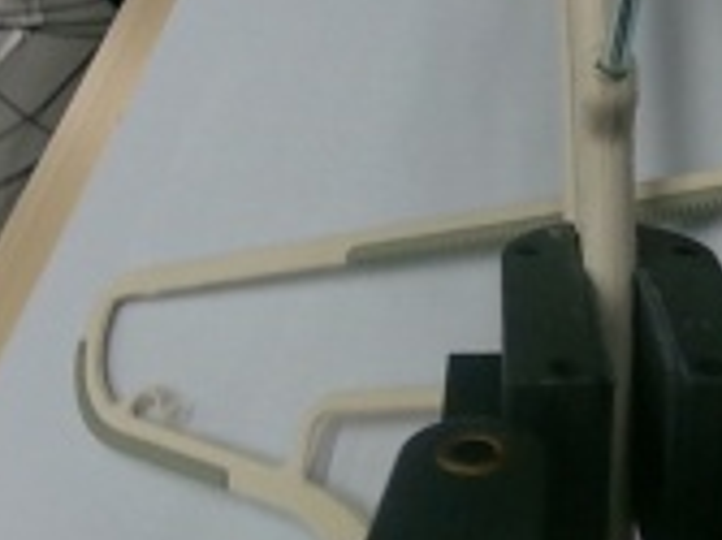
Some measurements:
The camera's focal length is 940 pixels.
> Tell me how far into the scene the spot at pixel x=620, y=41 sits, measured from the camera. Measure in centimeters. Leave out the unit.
10
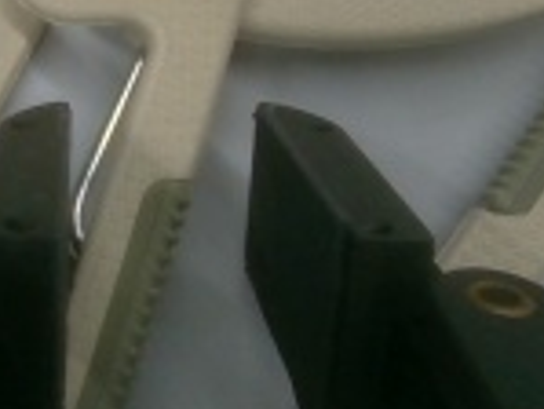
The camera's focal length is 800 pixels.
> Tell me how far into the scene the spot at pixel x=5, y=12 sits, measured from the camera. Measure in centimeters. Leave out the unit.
12
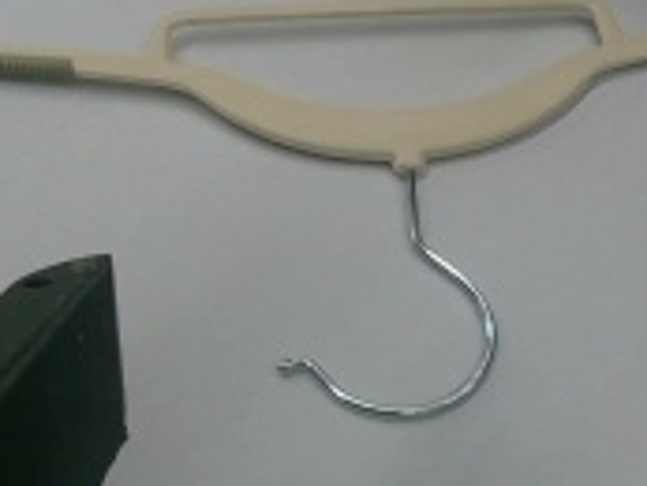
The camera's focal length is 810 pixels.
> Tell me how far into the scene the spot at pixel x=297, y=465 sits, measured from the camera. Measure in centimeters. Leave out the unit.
18
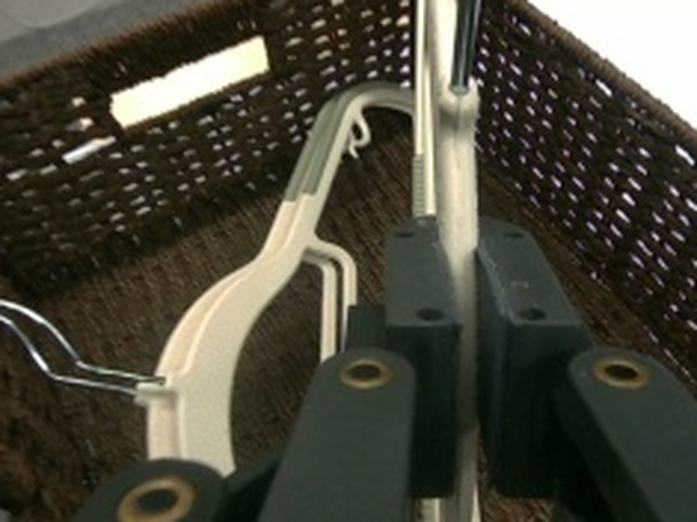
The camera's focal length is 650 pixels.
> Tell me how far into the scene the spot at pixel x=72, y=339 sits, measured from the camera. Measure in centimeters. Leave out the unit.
33
